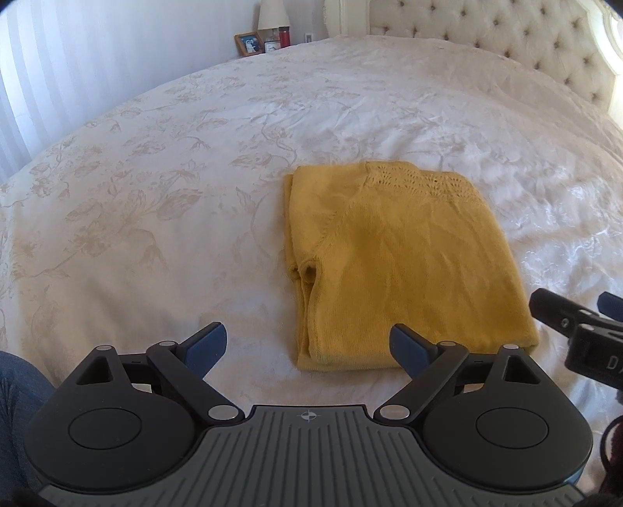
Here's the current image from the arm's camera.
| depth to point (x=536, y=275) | 22 cm |
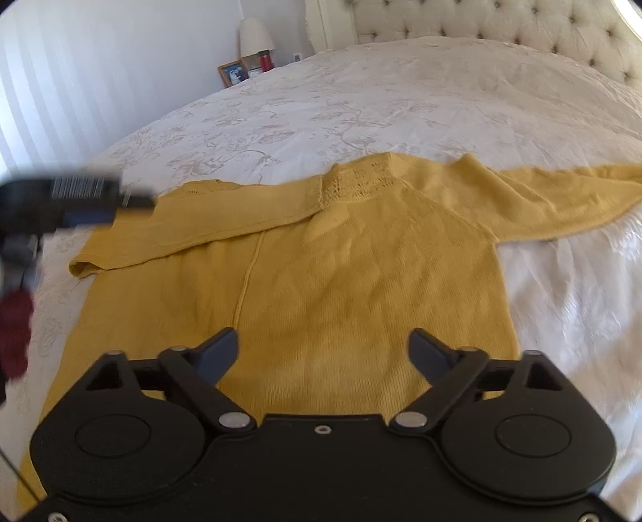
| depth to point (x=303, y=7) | 111 cm |
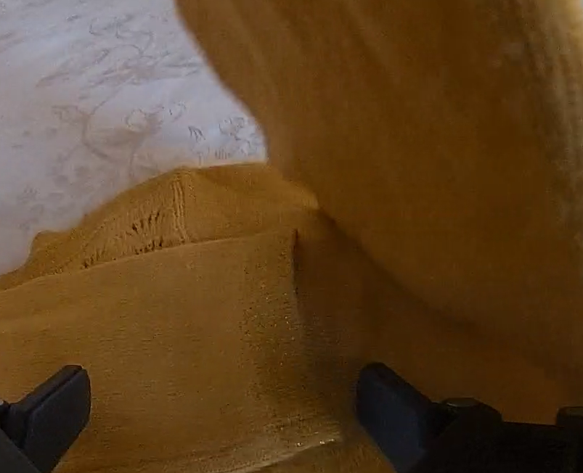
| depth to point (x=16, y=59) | 44 cm |
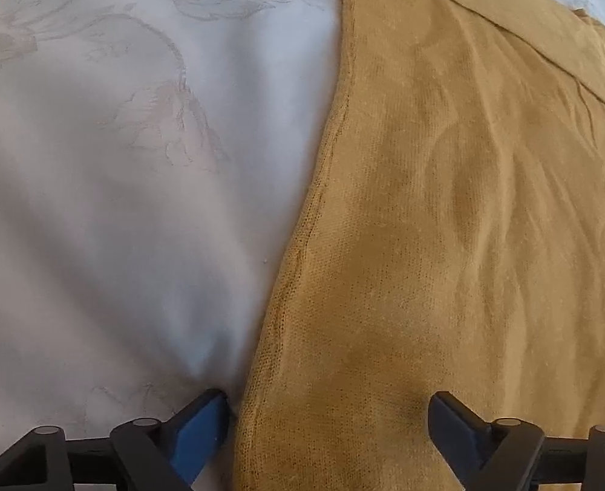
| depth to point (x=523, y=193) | 20 cm |
